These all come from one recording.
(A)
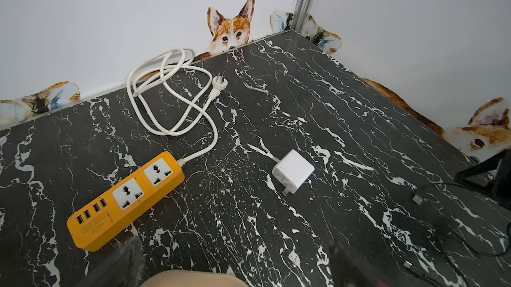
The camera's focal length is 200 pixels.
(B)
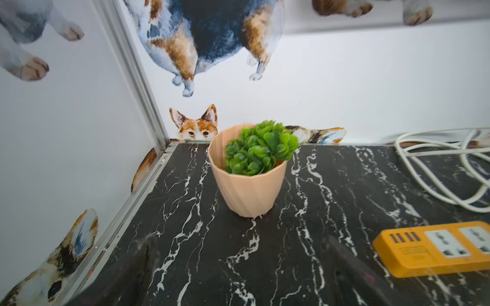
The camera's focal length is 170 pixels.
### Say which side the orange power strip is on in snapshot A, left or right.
left

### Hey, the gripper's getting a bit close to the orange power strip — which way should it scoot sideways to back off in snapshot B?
left

